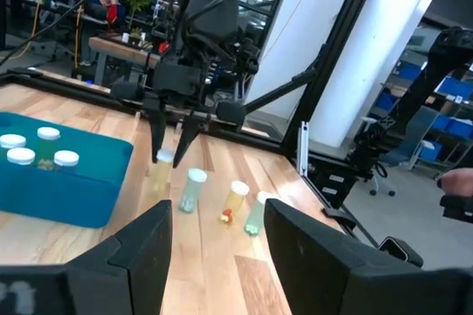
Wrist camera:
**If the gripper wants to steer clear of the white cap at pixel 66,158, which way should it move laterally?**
Right.

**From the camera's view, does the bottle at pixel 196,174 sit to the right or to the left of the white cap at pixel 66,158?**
Right.

